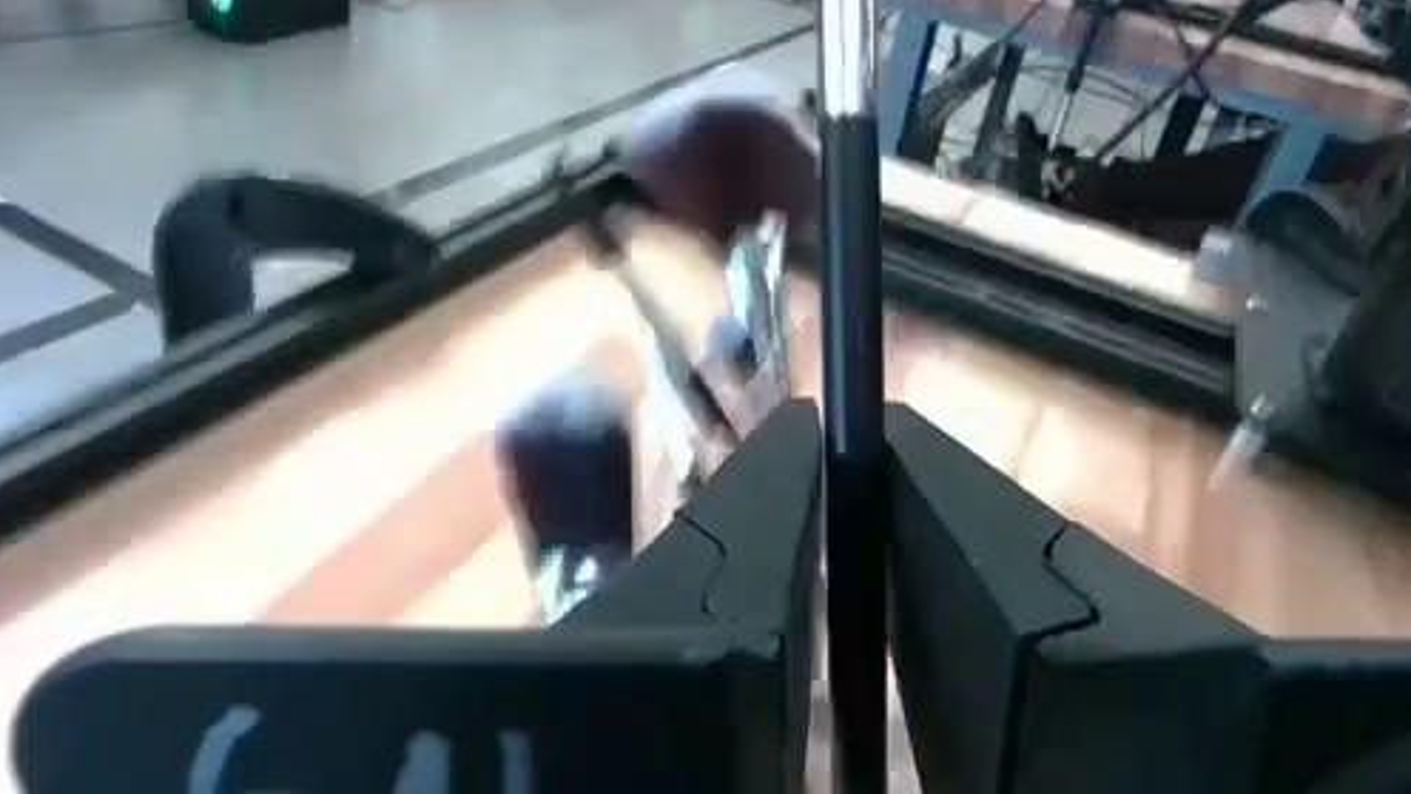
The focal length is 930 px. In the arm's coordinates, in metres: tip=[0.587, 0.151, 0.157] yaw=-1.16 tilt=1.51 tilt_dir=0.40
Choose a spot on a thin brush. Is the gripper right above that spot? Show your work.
Thin brush: at (843, 83)
Where the gripper would land: below the picture
Error right in the picture ≈ -0.011 m
Error up in the picture ≈ 0.002 m
Picture right, in the arm's axes = (cos(yaw), sin(yaw)) = (cos(-1.16), sin(-1.16)) = (0.399, -0.917)
Picture up, in the arm's axes = (-sin(yaw), cos(yaw)) = (0.917, 0.399)
Move = error right × picture right + error up × picture up = -0.011 × (0.399, -0.917) + 0.002 × (0.917, 0.399) = (-0.003, 0.011) m
Target = tip + move = (0.587, 0.151) + (-0.003, 0.011) = (0.584, 0.162) m
Distance to move = √((-0.003)² + 0.011²) = 0.011 m
Lined up (within 0.02 m)? 0.011 < 0.02, so yes
